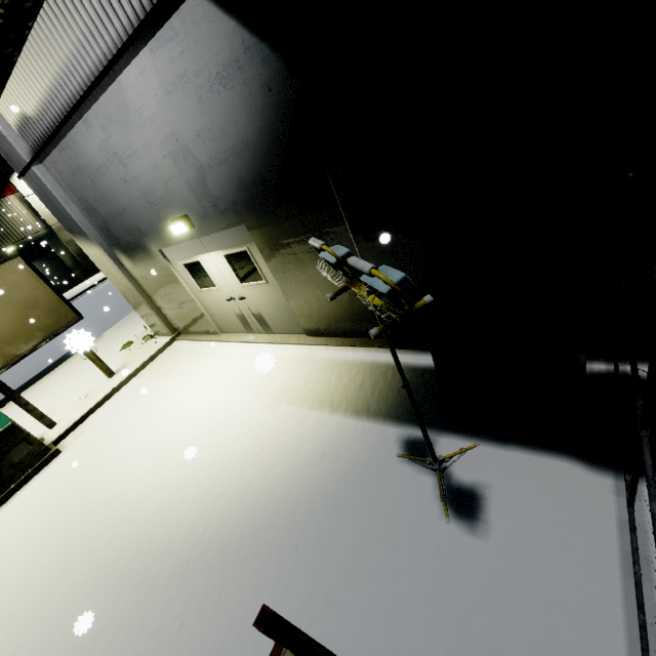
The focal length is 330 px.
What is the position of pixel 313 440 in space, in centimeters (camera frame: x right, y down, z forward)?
(-21, 156, 457)

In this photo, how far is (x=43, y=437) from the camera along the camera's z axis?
303 inches

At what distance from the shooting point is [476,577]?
2.71 m

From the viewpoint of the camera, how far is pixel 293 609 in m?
3.05

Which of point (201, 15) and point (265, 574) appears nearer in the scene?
point (265, 574)

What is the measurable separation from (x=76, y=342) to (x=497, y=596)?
11.4ft

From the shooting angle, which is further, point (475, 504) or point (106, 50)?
point (106, 50)

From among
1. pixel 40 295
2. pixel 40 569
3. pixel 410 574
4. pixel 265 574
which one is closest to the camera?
pixel 410 574

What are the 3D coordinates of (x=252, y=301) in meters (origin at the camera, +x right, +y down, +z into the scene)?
(-1.61, -0.56, 7.02)

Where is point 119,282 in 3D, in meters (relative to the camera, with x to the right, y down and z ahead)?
(-5.66, -1.24, 8.91)

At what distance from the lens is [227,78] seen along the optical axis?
158 inches

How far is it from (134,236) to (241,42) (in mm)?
5167

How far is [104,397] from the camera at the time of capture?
8.18 meters

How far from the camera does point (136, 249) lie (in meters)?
7.74

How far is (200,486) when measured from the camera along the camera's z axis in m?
4.71

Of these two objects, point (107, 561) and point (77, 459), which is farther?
point (77, 459)

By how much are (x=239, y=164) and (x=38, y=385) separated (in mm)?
11231

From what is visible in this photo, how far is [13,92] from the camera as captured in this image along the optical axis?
6.12 m

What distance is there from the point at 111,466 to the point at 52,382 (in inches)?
268

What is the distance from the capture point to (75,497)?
223 inches

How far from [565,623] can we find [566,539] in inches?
22.7

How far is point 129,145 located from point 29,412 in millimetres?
6457

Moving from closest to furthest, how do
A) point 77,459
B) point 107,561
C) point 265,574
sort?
point 265,574
point 107,561
point 77,459
